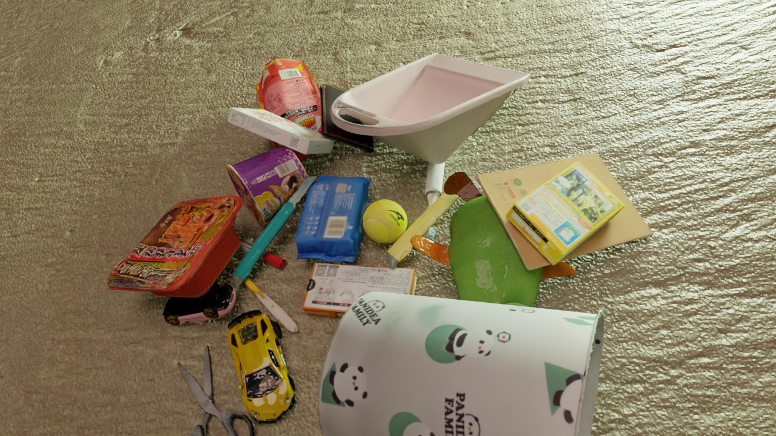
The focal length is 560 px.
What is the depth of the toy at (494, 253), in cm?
74.0
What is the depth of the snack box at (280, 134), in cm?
91.2
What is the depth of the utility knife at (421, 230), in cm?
80.3
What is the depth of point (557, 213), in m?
0.70
